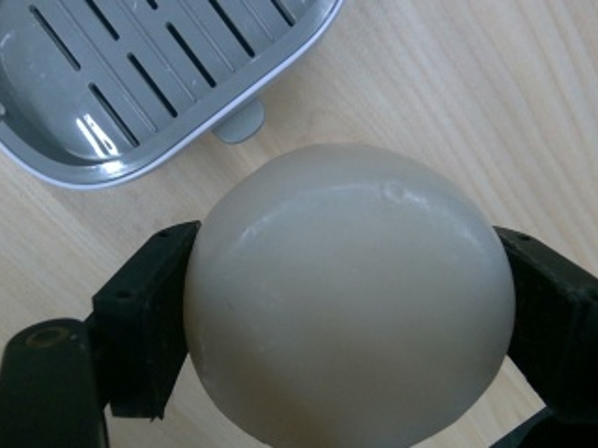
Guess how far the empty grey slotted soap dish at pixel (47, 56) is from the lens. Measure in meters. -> 0.152 meters
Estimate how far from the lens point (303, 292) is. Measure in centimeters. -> 7.3 centimeters
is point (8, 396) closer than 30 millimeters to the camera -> No
